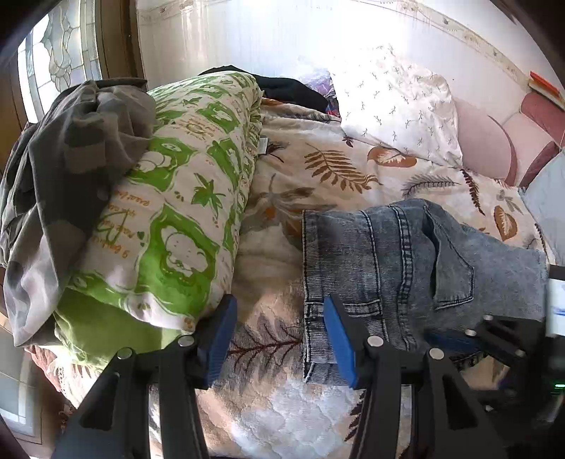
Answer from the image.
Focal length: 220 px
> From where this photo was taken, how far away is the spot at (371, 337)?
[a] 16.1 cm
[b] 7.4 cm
[b] 7.4 cm
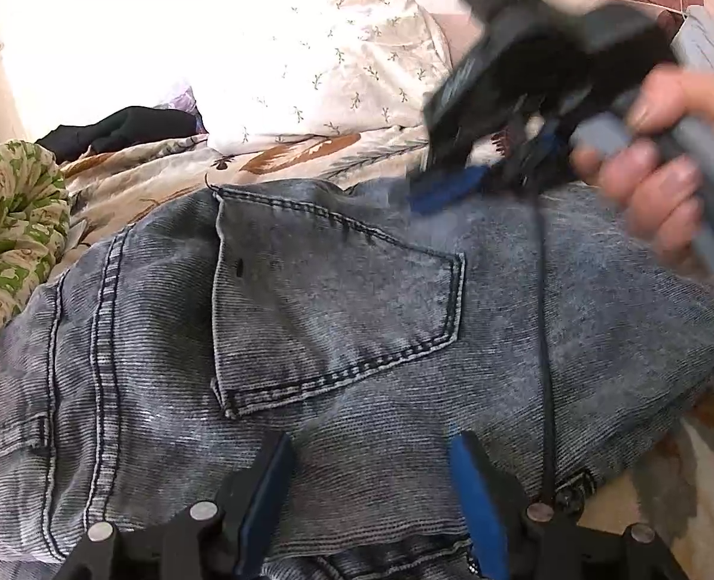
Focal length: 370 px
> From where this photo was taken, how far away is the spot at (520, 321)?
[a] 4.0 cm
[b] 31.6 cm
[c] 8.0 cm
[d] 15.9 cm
[d] 15.9 cm
